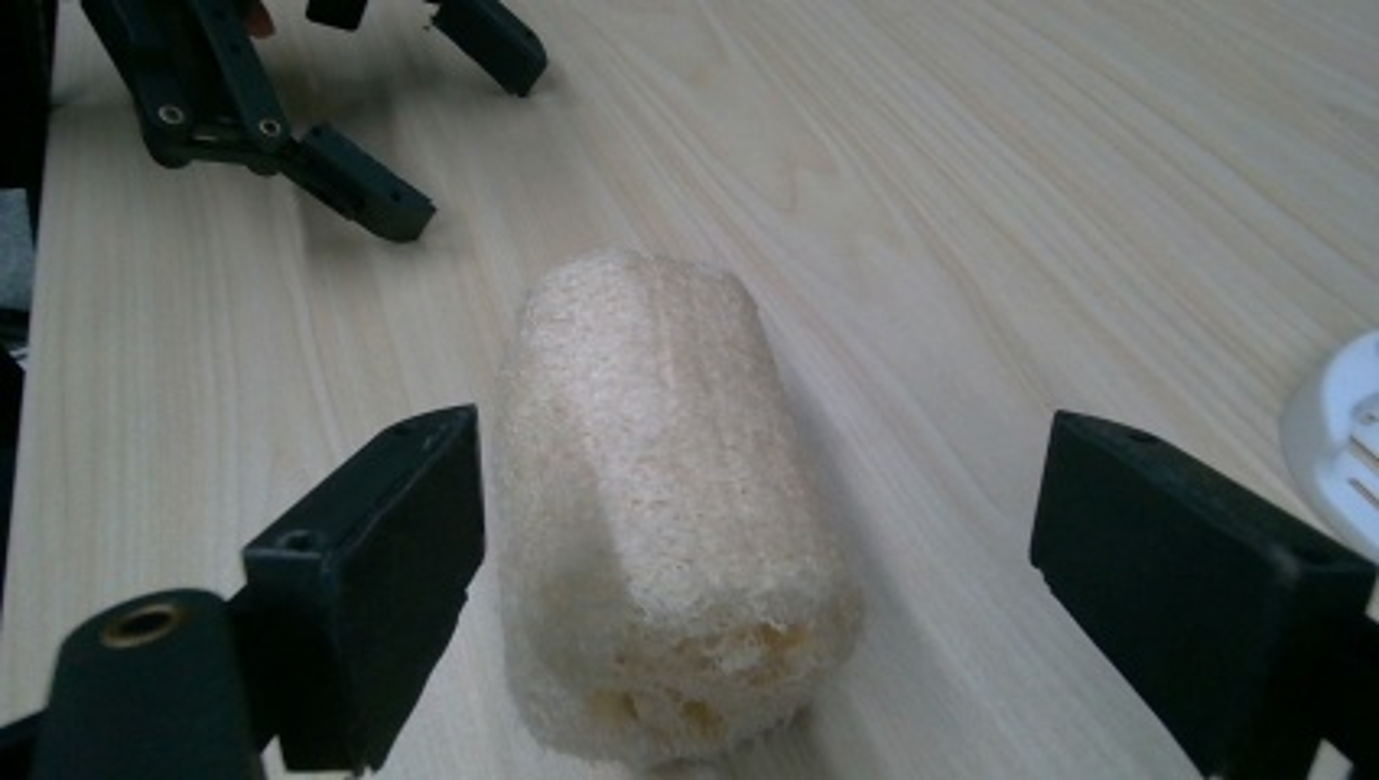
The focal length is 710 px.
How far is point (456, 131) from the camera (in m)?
0.269
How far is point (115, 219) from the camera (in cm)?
26.0
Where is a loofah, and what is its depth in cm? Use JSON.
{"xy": [668, 521], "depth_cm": 11.0}
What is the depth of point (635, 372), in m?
0.127
